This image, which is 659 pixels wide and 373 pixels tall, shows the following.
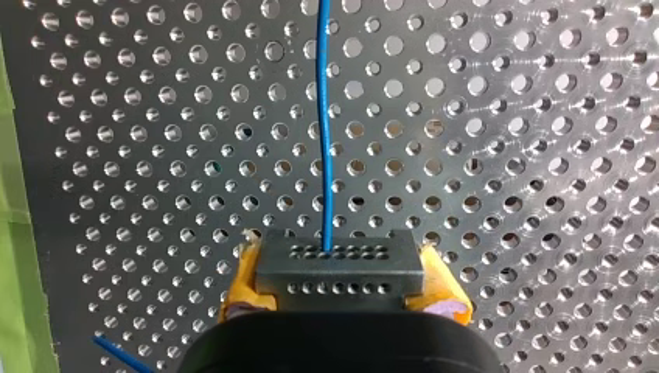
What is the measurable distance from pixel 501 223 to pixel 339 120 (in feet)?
0.329

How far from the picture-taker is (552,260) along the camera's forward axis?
0.815 ft

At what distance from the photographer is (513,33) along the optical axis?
0.219 metres

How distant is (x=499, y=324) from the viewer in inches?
10.37

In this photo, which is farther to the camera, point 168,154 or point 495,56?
point 168,154

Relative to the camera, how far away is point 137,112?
0.840ft

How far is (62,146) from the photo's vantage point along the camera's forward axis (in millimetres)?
269

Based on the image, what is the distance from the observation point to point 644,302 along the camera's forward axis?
0.248 meters

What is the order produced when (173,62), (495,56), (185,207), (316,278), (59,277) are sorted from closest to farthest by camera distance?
(316,278)
(495,56)
(173,62)
(185,207)
(59,277)

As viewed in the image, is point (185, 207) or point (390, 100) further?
point (185, 207)

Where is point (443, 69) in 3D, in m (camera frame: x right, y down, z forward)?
(0.054, -0.063, 0.227)

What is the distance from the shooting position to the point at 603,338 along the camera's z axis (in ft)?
0.844

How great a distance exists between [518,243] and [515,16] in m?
0.113

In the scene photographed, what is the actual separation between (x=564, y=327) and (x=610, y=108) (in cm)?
12.0

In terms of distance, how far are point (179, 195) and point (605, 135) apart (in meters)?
0.224

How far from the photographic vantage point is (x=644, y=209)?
0.235m

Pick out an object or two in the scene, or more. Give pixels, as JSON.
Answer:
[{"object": "dark grey connector", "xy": [338, 264]}]

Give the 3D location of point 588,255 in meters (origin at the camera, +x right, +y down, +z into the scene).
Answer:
(0.134, 0.029, 0.245)
